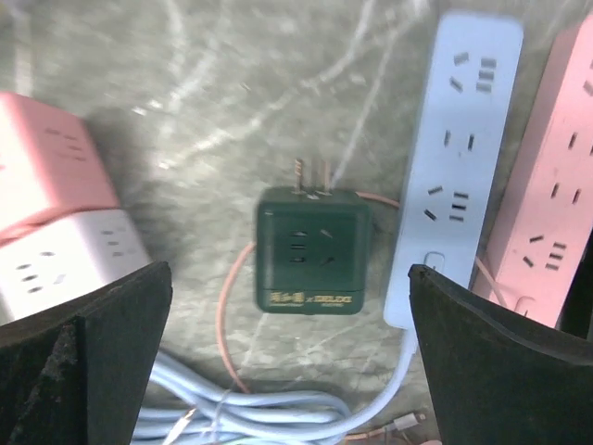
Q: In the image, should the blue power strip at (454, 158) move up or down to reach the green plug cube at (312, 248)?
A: down
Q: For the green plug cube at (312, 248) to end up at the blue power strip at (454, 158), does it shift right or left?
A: right
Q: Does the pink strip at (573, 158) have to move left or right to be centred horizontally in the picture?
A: left
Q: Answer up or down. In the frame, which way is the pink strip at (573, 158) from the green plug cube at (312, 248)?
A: up
